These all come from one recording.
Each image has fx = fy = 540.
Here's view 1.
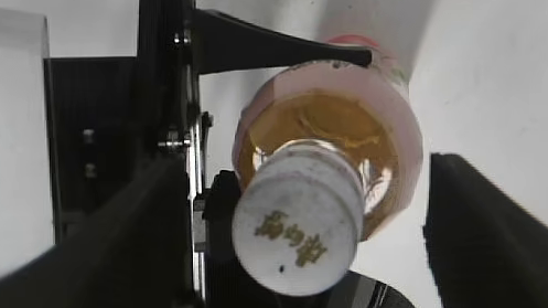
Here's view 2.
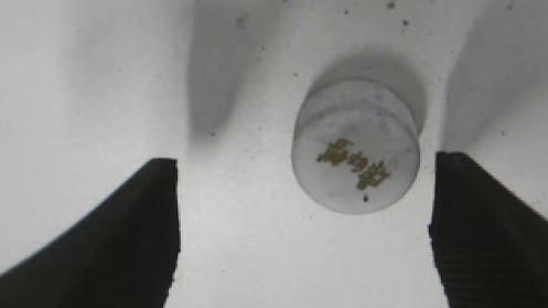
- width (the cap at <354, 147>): 2.6 cm
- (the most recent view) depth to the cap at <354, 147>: 11.2 cm
